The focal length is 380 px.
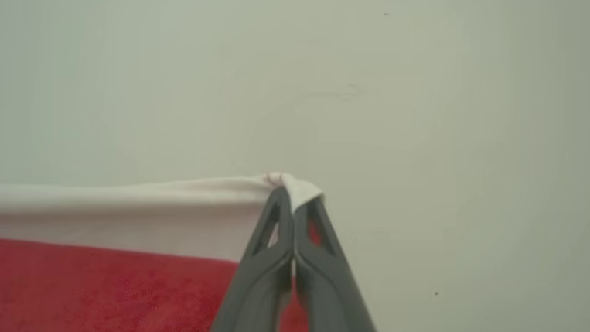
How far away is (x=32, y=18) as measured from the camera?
0.434 m

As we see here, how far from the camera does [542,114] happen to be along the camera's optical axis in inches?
20.46

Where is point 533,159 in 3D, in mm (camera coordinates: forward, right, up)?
(536, 346, 10)

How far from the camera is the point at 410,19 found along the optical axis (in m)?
0.433

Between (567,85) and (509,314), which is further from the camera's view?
(509,314)

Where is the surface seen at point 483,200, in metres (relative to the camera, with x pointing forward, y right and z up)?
(0.548, 0.280, -0.051)

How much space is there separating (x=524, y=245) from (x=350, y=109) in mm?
336

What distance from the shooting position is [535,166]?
536 millimetres

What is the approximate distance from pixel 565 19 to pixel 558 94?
10.3cm

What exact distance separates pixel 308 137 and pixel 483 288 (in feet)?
1.153

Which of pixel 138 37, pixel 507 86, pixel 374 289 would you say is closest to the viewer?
pixel 138 37

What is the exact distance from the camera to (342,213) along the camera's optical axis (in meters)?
0.584

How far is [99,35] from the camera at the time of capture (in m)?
0.426

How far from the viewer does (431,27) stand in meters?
0.433

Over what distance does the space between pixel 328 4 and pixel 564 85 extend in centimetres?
31.4

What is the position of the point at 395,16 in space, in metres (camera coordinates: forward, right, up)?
(0.433, 0.114, 0.169)

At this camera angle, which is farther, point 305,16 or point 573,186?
point 573,186

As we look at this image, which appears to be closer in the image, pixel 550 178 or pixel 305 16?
pixel 305 16

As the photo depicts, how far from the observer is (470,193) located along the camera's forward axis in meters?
0.552

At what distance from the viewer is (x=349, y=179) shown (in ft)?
1.912

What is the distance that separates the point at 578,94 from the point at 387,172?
26.5 centimetres

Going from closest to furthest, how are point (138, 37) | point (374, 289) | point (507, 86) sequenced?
point (138, 37) < point (507, 86) < point (374, 289)

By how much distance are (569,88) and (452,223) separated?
0.761 feet
